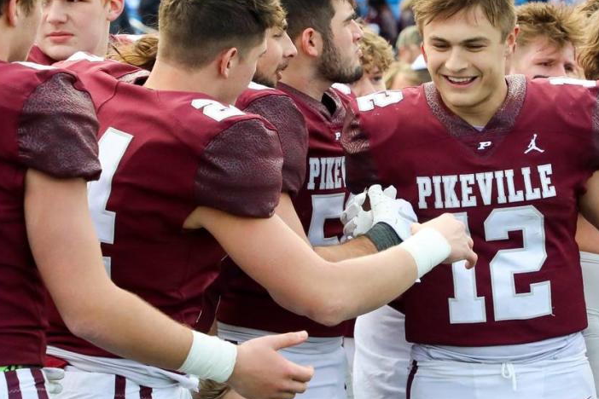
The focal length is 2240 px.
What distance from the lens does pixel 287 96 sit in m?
6.54

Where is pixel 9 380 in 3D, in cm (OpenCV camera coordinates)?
(-59, 37, 459)

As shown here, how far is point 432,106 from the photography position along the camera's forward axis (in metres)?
6.86

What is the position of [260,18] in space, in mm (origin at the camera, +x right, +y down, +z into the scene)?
(-101, -474, 5855)

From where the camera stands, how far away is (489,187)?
6608 mm

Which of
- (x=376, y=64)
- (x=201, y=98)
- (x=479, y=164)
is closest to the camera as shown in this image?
(x=201, y=98)

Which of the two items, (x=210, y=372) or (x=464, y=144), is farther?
(x=464, y=144)

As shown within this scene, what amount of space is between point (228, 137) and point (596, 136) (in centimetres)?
181

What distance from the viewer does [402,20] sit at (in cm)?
2670

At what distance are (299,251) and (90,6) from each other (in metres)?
3.10

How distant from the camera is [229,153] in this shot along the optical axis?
517 cm

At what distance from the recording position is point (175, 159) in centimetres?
523

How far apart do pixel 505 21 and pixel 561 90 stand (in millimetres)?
284

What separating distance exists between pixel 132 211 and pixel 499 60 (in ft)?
6.05

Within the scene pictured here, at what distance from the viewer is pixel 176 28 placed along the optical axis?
18.9ft

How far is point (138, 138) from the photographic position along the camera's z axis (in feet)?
17.5

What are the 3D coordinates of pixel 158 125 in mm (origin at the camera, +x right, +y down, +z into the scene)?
(-334, -175, 5306)

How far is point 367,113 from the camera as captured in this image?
22.4 feet

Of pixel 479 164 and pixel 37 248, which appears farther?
pixel 479 164

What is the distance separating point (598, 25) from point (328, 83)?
985 mm

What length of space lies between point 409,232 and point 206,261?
2.58 feet

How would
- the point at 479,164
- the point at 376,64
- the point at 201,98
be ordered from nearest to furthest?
the point at 201,98, the point at 479,164, the point at 376,64

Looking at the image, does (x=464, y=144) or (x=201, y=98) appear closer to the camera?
(x=201, y=98)
